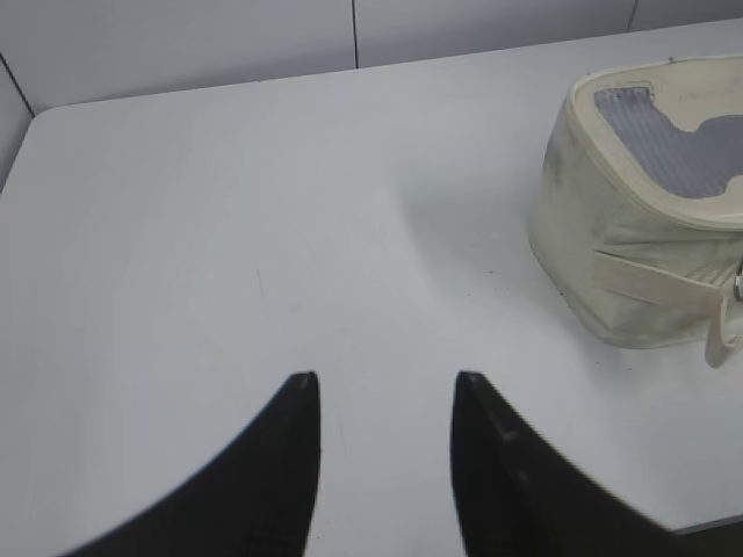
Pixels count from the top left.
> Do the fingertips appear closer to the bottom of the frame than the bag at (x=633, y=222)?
yes
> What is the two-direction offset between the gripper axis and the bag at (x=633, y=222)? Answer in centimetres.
15.4 cm right and 2.8 cm down
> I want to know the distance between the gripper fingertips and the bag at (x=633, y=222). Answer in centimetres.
28.1 cm
